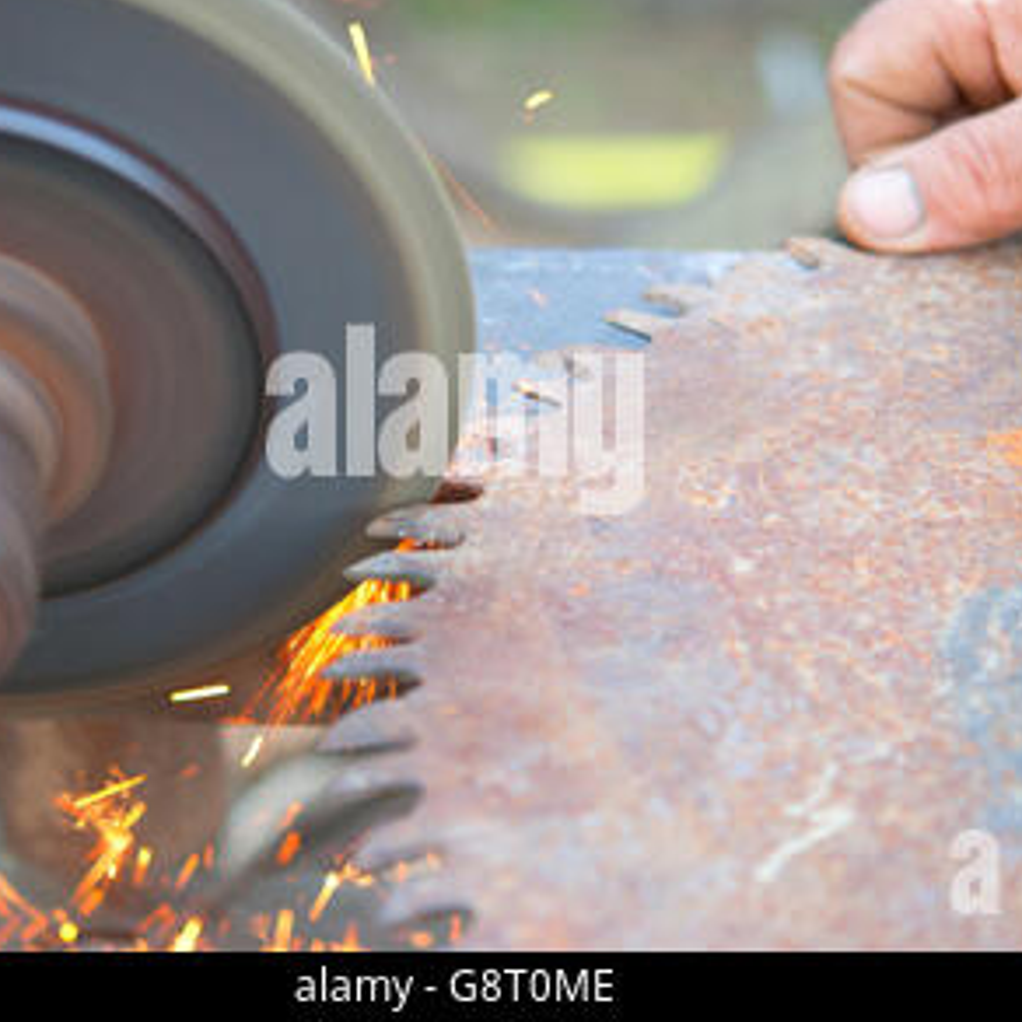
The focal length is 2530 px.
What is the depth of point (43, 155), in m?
0.528
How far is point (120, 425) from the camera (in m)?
0.551
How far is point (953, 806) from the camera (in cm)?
49.1
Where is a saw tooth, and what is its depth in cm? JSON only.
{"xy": [379, 666], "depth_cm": 52.0}
